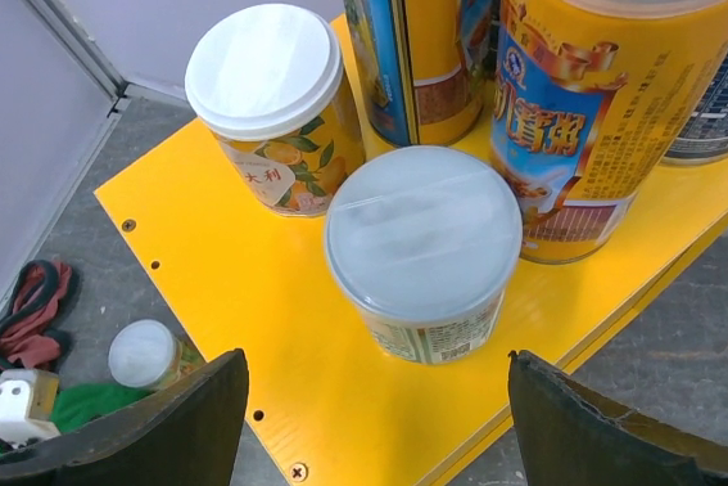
I'm about to grab the white lid at pixel (x=424, y=224). How wide is it? Use a full sentence.
Edge to edge, the white lid at pixel (x=424, y=224) spans 65 mm.
I'd like the distance from the camera to the white lid at pixel (x=424, y=224). Use a full sentence.
The image puts the white lid at pixel (x=424, y=224) at a depth of 170 mm.
Which is at a greater distance from the camera, the green cloth at pixel (x=81, y=404) or the small can at pixel (x=421, y=52)? Use a full sentence.
Of the green cloth at pixel (x=81, y=404) and the small can at pixel (x=421, y=52), the more remote from the camera is the green cloth.
Straight-line distance, the green cloth at pixel (x=81, y=404) to the white lid at pixel (x=424, y=224)? Use a full sentence.
The estimated distance from the white lid at pixel (x=424, y=224) to the green cloth at pixel (x=81, y=404) is 554 mm.
